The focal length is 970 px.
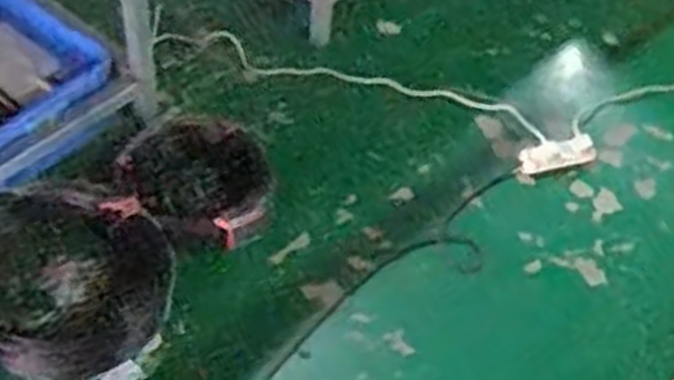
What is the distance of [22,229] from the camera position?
6.177ft

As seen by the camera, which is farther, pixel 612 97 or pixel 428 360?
pixel 612 97

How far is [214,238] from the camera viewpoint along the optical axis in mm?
1954

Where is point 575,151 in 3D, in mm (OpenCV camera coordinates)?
(530, -85, 2180)

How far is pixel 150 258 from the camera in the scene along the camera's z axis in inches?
74.93

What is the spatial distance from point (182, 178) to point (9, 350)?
50.1 cm

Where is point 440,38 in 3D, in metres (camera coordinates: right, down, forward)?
(0.258, -0.376, 2.438)

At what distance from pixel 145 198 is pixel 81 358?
37.0 cm

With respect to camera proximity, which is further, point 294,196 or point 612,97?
point 612,97

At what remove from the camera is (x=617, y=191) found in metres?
2.156

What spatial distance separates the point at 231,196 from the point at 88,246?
314 millimetres

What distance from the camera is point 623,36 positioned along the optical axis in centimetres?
254.7

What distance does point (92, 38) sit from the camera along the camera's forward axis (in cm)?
217.8

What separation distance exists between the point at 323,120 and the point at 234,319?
59.5 cm

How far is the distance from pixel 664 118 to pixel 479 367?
894 millimetres

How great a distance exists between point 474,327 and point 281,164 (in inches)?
21.87

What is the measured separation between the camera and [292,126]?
2.235m

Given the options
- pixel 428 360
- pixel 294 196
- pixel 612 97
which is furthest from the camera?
pixel 612 97

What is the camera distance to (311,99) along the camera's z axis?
7.563ft

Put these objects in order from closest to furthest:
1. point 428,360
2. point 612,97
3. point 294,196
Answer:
1. point 428,360
2. point 294,196
3. point 612,97

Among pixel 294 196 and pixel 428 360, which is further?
pixel 294 196

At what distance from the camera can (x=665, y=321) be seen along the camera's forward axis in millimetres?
1927

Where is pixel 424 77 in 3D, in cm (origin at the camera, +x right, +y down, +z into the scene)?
(21.4, -27.5, 238.5)
